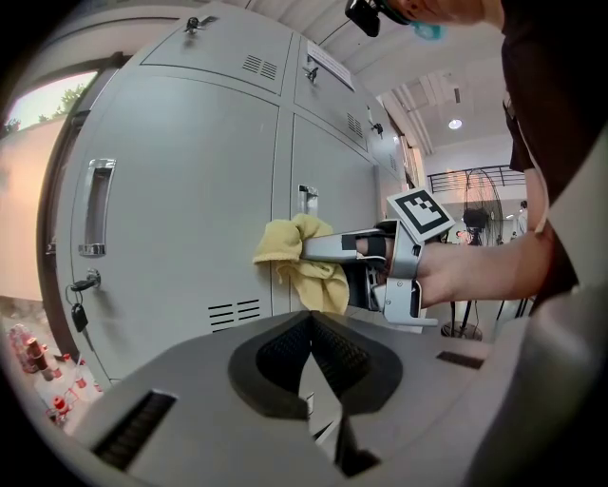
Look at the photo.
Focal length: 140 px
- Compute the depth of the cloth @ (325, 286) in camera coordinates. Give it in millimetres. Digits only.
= 192
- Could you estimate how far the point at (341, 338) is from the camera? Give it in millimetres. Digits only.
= 72
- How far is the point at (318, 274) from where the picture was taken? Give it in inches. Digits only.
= 7.0
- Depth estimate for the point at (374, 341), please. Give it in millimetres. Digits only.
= 63
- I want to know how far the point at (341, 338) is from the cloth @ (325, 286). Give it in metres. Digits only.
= 0.120
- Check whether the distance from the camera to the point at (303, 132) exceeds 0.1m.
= Yes
